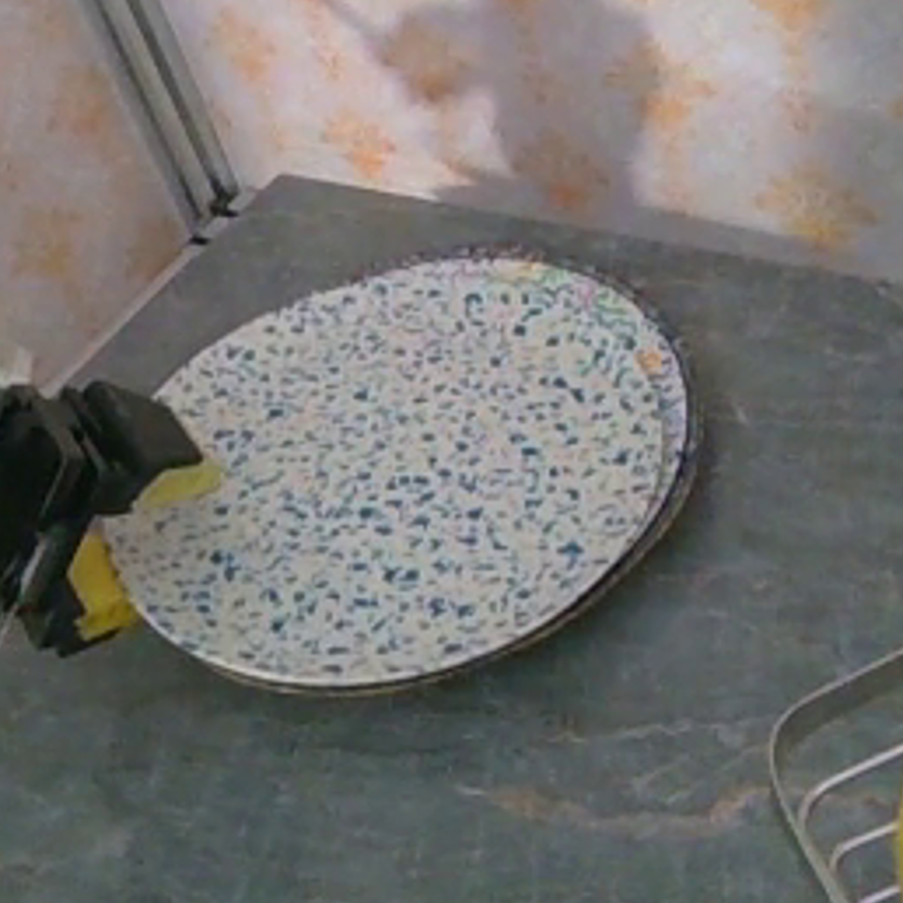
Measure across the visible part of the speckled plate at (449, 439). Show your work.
Physical size ≈ 26.5 cm
Edge pixels: (123, 570), (688, 382)
Size in the image = √((688 - 123)² + (570 - 382)²) = 595 px
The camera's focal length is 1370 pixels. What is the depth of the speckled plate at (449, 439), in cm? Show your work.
Depth = focal length · physical size / size in the image = 1370 · 26.5 / 595 = 61.0 cm
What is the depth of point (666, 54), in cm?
64.5
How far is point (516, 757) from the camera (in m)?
0.516
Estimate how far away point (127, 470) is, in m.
0.535
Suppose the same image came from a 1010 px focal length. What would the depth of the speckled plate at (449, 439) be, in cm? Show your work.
Depth = focal length · physical size / size in the image = 1010 · 26.5 / 595 = 45.0 cm
